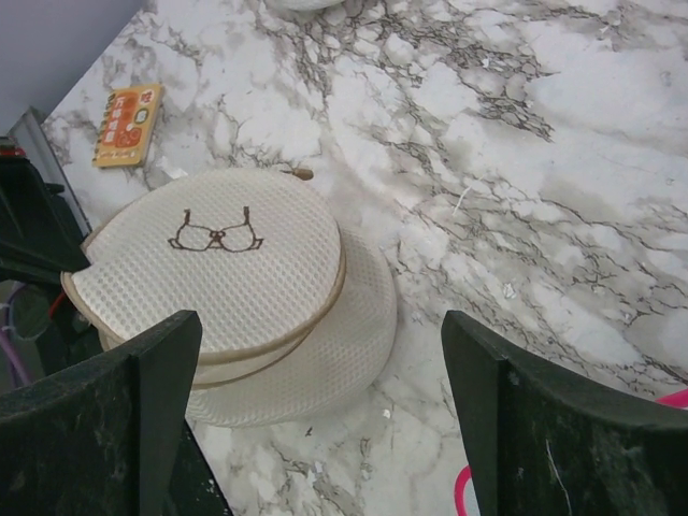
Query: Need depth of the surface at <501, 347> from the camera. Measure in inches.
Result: Roughly 4.2 inches.
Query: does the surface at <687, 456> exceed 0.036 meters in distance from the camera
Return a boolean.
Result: True
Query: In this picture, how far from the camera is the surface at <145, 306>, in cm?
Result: 25.2 centimeters, roughly.
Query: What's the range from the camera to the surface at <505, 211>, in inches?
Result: 13.5 inches from the camera.
